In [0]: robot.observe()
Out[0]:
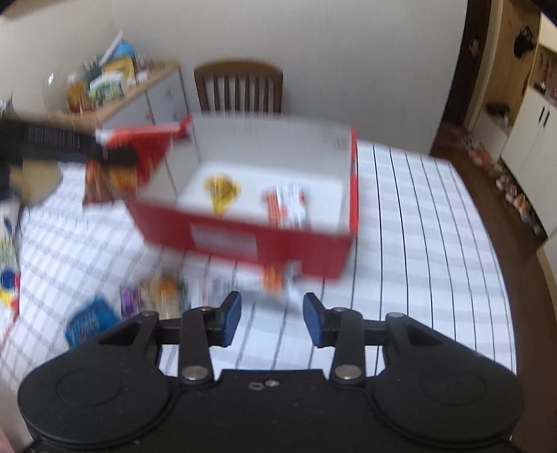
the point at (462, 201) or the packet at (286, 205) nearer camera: The packet at (286, 205).
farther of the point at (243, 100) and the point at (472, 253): The point at (243, 100).
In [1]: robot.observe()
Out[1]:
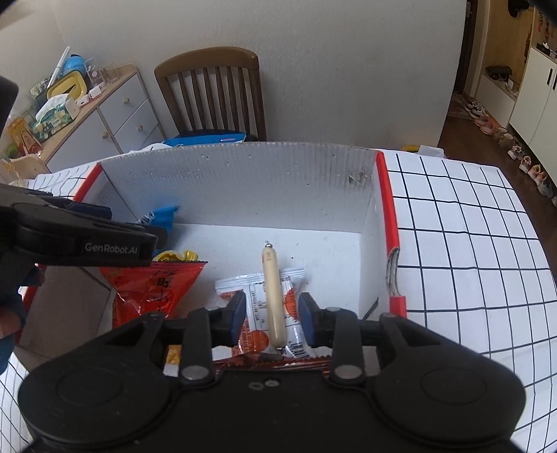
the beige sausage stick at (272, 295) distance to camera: 19.2 centimeters.
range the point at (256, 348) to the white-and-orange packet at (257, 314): 2.6 centimeters.
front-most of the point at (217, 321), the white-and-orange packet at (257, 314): The point at (217, 321).
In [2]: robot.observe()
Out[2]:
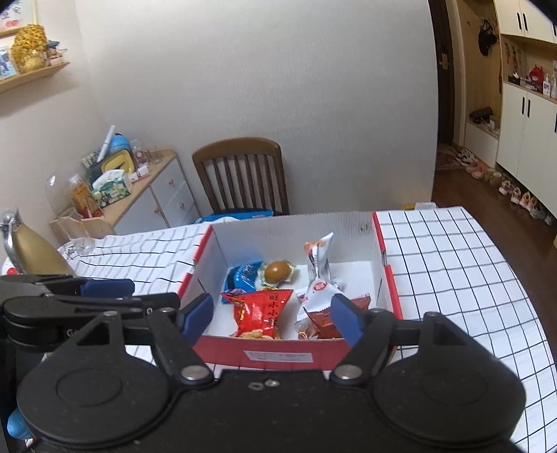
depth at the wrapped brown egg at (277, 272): 43.1 centimeters.
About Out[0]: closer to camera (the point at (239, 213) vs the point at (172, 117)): The point at (239, 213).
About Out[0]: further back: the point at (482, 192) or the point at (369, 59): The point at (482, 192).
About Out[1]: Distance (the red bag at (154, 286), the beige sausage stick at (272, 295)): 9.2 centimeters.
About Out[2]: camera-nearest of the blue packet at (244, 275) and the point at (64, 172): The blue packet at (244, 275).
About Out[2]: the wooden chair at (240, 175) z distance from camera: 120.0 centimeters.
